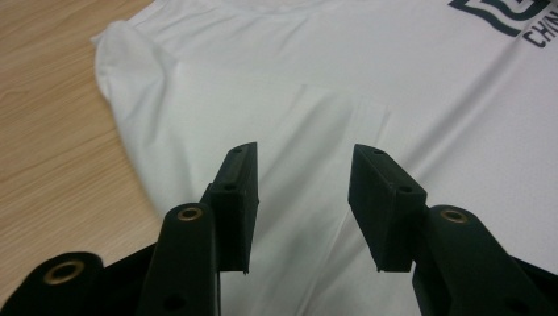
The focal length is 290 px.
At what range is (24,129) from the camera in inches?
6.94

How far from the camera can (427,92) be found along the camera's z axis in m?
0.186

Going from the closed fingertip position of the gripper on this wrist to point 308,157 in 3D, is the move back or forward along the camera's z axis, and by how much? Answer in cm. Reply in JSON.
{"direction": "forward", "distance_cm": 5.1}

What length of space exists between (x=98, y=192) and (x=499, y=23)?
0.304 meters

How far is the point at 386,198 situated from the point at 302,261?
0.072 meters

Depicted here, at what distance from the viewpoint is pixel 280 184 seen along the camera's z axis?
0.511ft

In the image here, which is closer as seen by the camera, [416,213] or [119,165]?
[416,213]

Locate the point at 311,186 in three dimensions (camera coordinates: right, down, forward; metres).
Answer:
(0.017, 0.015, 0.155)

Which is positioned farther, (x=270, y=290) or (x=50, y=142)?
(x=50, y=142)

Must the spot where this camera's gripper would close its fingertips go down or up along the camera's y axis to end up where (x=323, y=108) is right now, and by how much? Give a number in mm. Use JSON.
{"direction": "up", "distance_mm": 39}

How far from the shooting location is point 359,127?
17.4 centimetres

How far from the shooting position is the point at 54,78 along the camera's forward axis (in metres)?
0.197

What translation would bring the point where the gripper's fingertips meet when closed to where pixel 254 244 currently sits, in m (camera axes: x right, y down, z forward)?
(-0.022, 0.035, 0.027)

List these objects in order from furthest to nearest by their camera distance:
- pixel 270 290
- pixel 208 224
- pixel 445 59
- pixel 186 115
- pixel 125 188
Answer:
pixel 445 59 → pixel 186 115 → pixel 125 188 → pixel 270 290 → pixel 208 224

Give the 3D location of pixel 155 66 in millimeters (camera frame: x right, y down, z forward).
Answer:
(-86, -64, 198)

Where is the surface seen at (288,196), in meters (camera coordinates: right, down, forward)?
(0.005, 0.020, 0.152)

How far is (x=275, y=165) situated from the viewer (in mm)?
162

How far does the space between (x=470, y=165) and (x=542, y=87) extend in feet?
0.287

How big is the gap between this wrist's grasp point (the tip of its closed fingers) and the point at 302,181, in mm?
44

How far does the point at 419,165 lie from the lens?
159 mm

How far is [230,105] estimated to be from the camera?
0.184 m

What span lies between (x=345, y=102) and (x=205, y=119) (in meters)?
0.090

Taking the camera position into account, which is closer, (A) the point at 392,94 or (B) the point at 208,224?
(B) the point at 208,224

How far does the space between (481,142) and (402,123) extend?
4.6 centimetres

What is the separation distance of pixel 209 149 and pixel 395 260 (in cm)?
11.9

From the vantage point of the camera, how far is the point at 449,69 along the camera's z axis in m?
0.197

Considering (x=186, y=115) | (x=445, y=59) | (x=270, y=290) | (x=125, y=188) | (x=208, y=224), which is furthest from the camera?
(x=445, y=59)
